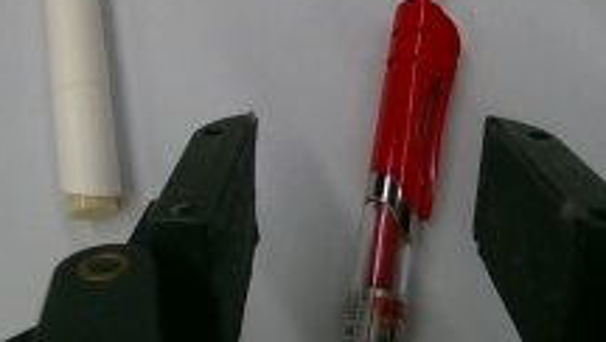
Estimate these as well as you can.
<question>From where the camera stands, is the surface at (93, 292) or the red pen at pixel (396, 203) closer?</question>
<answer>the surface at (93, 292)</answer>
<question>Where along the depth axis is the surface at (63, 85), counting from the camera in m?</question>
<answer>about 0.14 metres</answer>
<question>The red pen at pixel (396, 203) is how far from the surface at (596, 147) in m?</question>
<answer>about 0.05 metres</answer>
